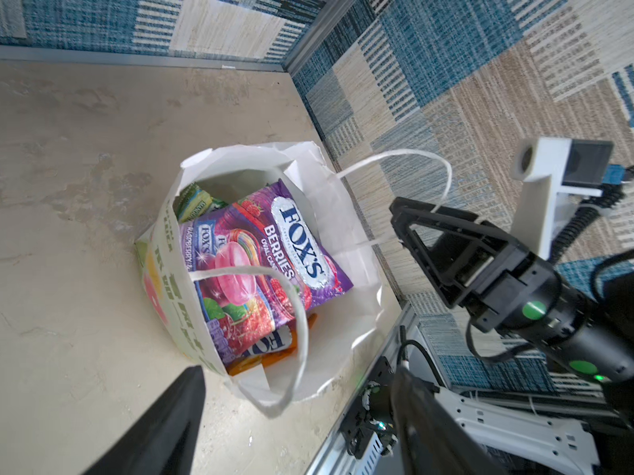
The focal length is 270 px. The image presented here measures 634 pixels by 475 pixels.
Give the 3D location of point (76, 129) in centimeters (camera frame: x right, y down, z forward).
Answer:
(-33.9, -14.2, 34.5)

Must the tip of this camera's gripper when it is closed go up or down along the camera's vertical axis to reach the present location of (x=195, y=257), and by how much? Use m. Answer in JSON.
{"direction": "up", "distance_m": 0.032}

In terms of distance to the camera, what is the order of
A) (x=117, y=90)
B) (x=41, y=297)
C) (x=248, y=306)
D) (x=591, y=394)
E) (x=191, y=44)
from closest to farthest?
1. (x=248, y=306)
2. (x=41, y=297)
3. (x=117, y=90)
4. (x=191, y=44)
5. (x=591, y=394)

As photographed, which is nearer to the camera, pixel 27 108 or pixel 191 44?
pixel 27 108

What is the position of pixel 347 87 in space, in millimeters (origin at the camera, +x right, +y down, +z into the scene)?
(78, -369, 696)

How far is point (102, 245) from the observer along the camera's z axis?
332 millimetres

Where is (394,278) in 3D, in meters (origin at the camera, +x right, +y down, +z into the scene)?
(0.225, 0.114, 0.817)

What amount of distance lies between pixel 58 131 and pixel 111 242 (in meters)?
0.16

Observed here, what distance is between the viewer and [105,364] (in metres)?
0.31

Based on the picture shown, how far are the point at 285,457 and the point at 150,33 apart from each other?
28.12 inches

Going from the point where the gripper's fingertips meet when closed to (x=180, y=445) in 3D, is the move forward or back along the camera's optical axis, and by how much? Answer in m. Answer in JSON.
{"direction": "back", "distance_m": 0.018}

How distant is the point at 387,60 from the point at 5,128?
68.6 cm

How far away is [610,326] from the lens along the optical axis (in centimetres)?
22.5

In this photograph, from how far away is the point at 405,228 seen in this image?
231 millimetres

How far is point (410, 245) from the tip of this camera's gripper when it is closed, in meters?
0.17

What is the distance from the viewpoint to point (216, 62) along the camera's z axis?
1.860 ft

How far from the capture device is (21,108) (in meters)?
0.31

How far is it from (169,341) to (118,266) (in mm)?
117

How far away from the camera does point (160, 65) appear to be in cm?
46.7

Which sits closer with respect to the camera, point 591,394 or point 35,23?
point 35,23

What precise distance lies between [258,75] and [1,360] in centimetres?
65.2

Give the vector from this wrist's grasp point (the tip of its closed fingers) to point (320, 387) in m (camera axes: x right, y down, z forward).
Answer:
(0.010, 0.058, 0.109)

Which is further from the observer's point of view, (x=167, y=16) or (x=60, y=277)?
(x=167, y=16)

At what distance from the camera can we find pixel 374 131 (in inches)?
27.53

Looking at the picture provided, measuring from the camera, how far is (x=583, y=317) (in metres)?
0.23

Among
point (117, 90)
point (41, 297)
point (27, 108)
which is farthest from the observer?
point (117, 90)

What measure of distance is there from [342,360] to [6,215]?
398mm
